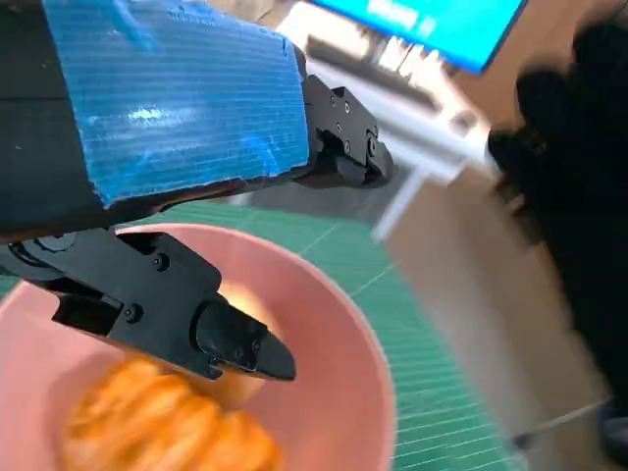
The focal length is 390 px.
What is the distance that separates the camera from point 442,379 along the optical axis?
0.368 meters

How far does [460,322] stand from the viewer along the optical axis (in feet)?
5.280

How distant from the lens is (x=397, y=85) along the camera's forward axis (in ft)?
3.542

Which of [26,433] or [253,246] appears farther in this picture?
[253,246]

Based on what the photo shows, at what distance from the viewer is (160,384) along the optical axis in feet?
0.669

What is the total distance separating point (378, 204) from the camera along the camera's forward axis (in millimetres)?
1293

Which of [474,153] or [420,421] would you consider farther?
[474,153]

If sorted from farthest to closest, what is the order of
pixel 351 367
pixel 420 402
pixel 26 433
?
1. pixel 420 402
2. pixel 351 367
3. pixel 26 433

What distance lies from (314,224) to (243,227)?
10.1 centimetres

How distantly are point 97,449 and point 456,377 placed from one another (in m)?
0.319

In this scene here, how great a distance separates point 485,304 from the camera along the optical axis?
1771 millimetres

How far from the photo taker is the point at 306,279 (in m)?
0.269

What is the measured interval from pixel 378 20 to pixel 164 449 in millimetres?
1089

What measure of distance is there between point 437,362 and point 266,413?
0.203m

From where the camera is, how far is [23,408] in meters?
0.163

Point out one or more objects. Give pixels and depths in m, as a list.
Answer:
- orange bread (168,423): 0.186 m

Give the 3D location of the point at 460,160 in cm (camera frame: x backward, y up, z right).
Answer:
(-105.2, 21.3, 40.6)

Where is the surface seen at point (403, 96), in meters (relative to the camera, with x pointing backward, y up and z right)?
(-1.040, 0.383, 0.247)
